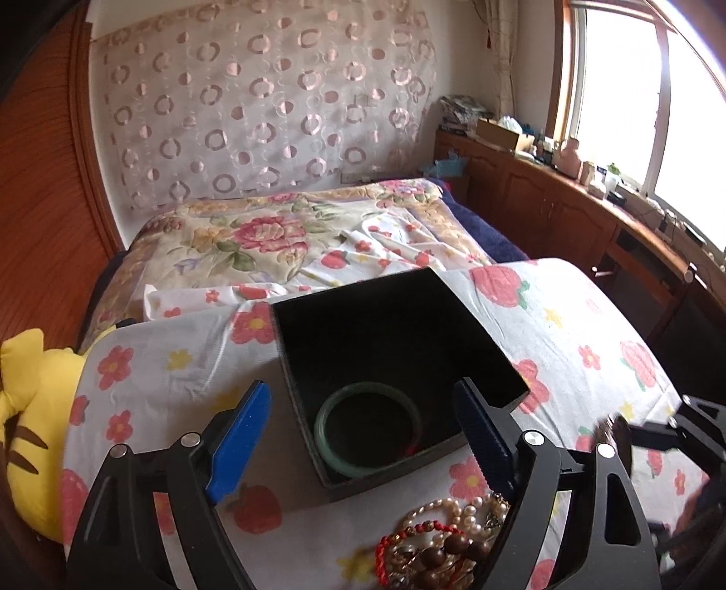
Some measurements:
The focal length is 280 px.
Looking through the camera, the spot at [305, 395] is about 7.7 in away.
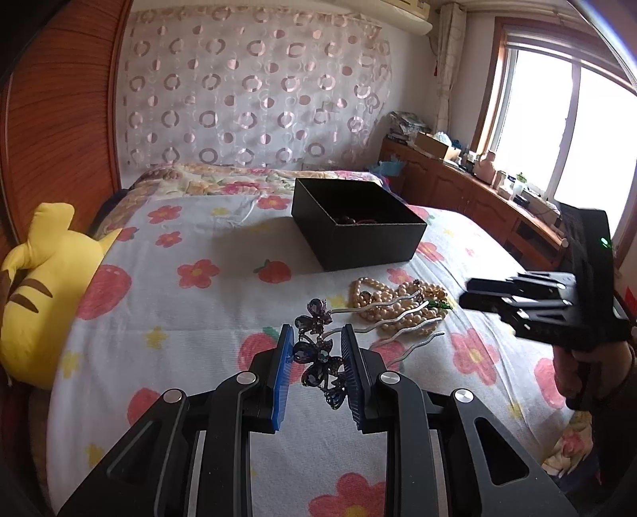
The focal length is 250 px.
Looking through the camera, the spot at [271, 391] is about 2.9 in away.
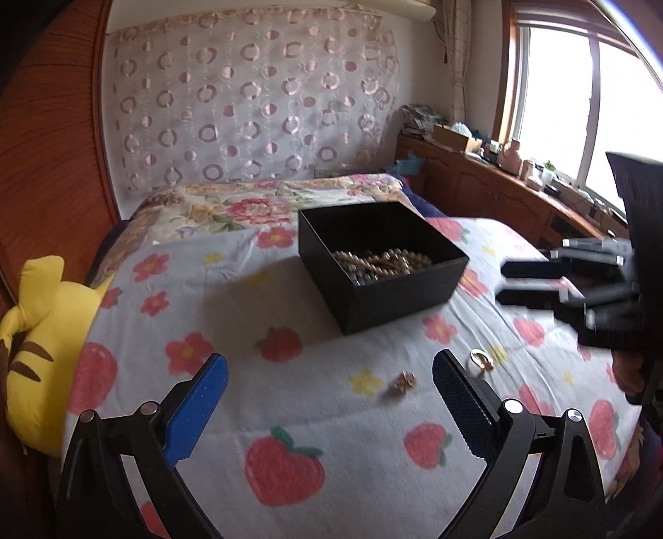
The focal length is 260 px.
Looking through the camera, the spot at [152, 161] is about 56.5 in away.
